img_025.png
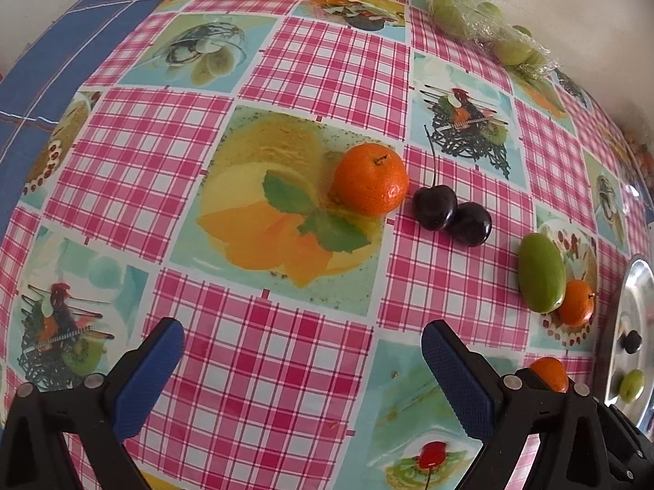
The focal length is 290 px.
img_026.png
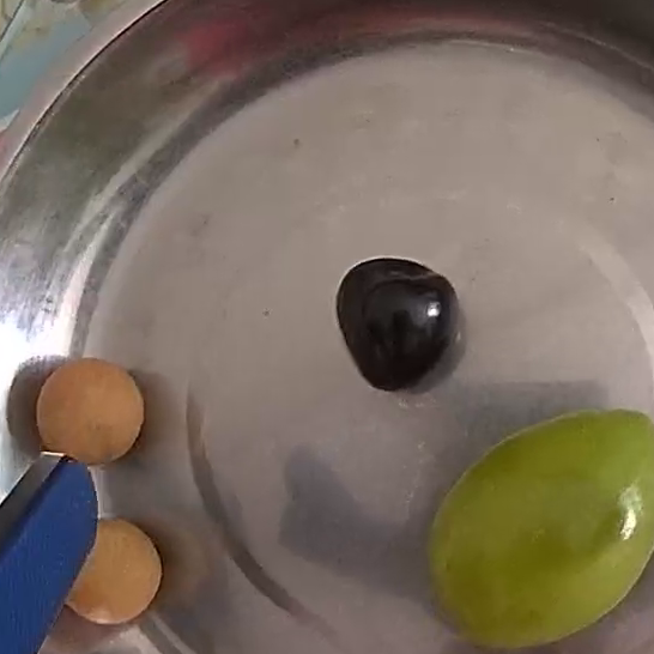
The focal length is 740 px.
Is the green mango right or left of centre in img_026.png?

right

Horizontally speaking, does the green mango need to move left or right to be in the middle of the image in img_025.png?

left

